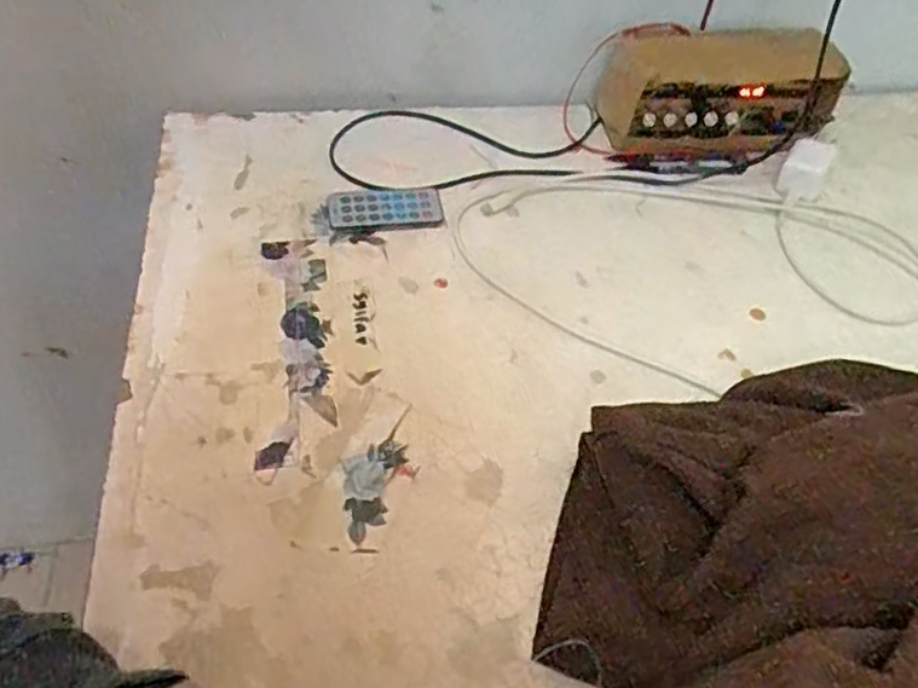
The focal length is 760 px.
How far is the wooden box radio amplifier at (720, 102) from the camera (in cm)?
63.8
